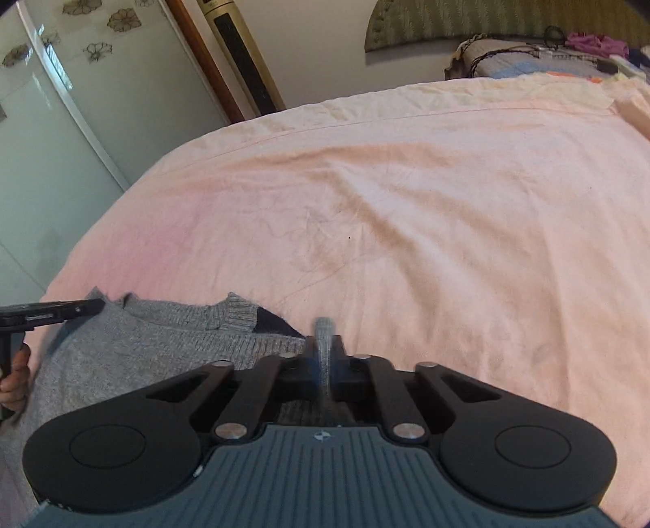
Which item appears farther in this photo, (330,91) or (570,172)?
(330,91)

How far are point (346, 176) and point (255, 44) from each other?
1.13 m

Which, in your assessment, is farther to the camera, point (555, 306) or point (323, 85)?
point (323, 85)

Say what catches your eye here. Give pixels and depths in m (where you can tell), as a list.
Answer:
- tall gold column (244, 57): 0.946 m
- glass wardrobe door (49, 122)

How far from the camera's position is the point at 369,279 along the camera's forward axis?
0.558 feet

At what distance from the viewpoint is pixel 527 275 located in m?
0.13

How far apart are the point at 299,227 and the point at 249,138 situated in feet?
1.04

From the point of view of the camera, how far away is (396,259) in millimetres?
173

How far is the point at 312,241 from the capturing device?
0.21 m

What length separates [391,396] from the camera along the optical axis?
0.07m

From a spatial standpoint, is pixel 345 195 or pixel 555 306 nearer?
pixel 555 306

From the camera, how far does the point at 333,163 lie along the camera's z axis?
11.01 inches

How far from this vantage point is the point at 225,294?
20.7 cm

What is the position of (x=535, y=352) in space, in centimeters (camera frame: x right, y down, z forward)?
(9.3, 3.4, 10.7)

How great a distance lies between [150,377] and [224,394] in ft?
0.39

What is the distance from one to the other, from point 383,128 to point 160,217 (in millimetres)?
306

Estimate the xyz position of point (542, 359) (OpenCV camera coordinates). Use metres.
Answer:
(0.095, 0.037, 0.103)

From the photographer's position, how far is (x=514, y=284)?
132 mm
